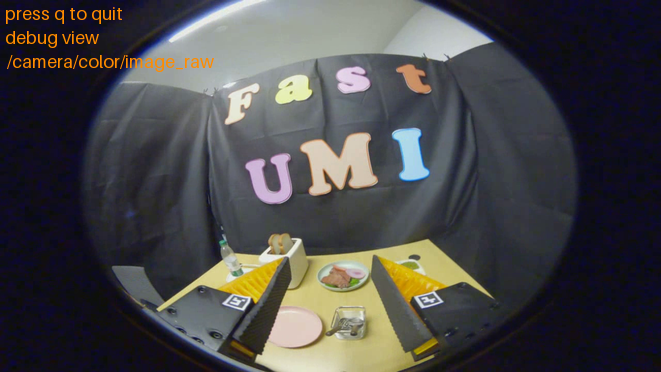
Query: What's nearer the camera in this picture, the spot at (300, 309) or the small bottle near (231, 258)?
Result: the spot at (300, 309)
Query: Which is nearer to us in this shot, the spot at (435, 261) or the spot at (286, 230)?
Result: the spot at (435, 261)
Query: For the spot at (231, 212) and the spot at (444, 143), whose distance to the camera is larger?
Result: the spot at (231, 212)
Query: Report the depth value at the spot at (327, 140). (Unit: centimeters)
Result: 81.6 cm
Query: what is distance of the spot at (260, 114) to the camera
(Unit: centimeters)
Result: 82.6 cm
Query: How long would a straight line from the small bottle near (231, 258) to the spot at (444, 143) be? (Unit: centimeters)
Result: 120.3 cm
